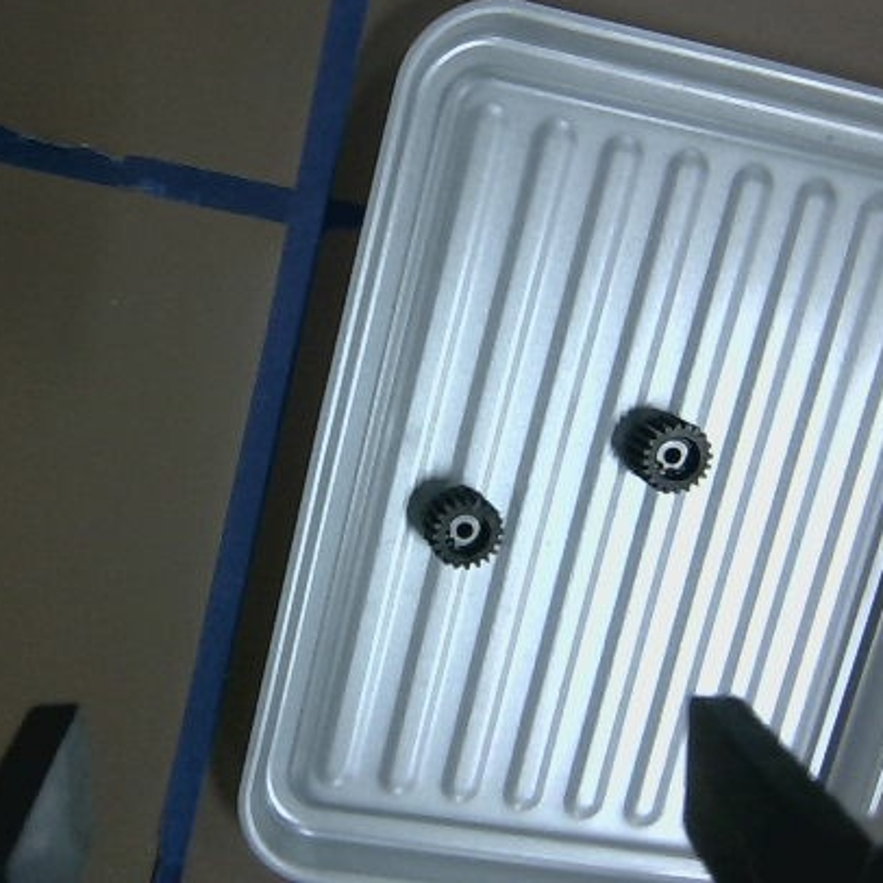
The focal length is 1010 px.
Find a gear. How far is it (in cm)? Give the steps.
Location: (664, 449)
Edges: (617, 428), (704, 472)
Apparent span = √((704 − 617)² + (472 − 428)²) = 97 px
True span ≈ 2.7 cm
Depth = focal length × true span / apparent span = 1010 × 2.7 / 97 = 28.1 cm
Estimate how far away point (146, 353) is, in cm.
28.3
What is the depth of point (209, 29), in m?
0.270
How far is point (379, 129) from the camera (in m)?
0.279
